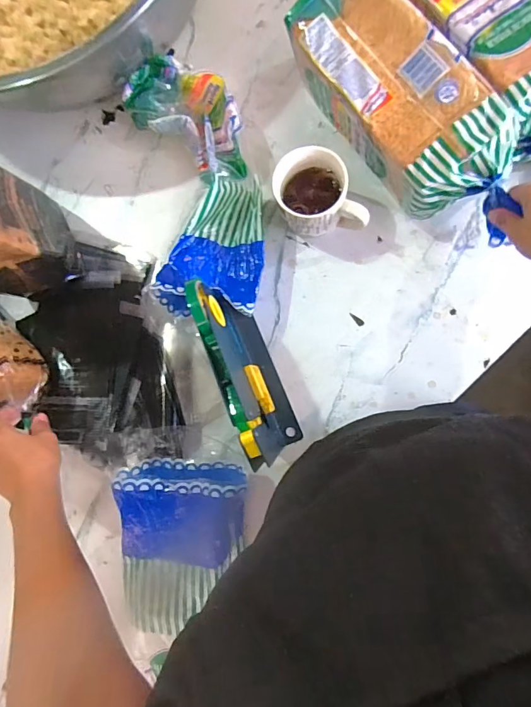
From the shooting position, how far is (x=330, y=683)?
17.4 centimetres

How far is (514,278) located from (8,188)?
631 mm

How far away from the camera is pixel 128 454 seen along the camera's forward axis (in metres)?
0.559

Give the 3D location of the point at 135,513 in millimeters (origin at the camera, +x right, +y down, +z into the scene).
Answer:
(-155, 192, 503)

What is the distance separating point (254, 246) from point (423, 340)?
247 millimetres

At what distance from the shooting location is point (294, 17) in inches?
19.31

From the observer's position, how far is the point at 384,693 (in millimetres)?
162

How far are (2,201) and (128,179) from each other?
190 millimetres

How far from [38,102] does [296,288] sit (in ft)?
1.597

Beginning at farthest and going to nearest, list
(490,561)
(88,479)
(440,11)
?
(88,479) → (440,11) → (490,561)

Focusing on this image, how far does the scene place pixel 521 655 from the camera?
0.147m

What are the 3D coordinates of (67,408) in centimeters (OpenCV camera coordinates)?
(-29.3, 8.1, 62.2)

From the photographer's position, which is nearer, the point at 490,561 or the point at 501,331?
the point at 490,561

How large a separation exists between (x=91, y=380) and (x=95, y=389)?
0.015 metres

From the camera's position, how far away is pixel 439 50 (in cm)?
44.5

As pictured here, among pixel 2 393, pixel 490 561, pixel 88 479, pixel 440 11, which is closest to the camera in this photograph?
pixel 490 561

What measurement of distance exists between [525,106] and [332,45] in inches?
8.73

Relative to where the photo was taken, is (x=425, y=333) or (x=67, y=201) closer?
(x=425, y=333)

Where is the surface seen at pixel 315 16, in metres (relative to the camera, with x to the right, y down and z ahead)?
(0.058, -0.389, 0.483)

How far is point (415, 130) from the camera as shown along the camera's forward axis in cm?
45.5

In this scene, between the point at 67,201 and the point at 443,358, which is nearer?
the point at 443,358

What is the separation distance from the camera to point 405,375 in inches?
21.21

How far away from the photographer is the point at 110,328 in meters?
0.604
